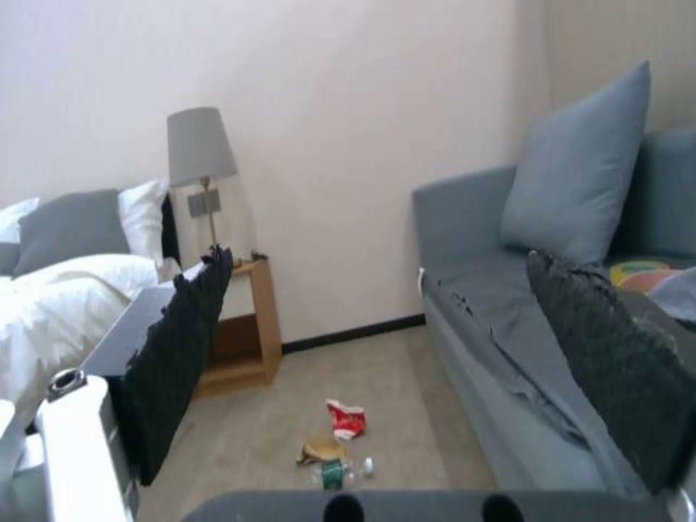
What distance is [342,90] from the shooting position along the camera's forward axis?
1861 mm

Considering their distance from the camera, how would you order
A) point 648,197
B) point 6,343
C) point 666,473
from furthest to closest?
point 648,197 > point 6,343 > point 666,473

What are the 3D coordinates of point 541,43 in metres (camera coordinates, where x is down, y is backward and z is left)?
(-0.841, -1.793, -0.985)

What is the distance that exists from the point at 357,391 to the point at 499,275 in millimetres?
664

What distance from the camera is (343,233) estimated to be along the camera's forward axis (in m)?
1.95

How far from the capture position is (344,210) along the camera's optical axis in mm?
1934

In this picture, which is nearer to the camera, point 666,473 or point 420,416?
point 666,473

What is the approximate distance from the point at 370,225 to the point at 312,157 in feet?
1.39

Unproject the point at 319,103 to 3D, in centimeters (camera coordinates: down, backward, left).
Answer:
(-63.4, -187.3, 15.9)

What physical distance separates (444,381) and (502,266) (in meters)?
0.40

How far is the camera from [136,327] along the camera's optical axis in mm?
77

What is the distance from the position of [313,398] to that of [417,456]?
55.8cm

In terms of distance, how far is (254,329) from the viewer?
1910mm

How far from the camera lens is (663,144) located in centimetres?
104.7

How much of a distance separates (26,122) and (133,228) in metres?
0.87

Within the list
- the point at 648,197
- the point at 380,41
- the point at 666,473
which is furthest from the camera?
the point at 380,41

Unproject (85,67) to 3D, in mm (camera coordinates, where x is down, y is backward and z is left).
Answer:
(-784, -1872, 1410)

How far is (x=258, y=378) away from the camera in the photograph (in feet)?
5.59

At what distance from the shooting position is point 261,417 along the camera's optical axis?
1425 mm

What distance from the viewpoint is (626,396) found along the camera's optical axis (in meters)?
0.08

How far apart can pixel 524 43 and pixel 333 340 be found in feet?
5.07

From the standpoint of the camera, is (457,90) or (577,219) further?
(457,90)

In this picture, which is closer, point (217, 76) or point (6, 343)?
point (6, 343)
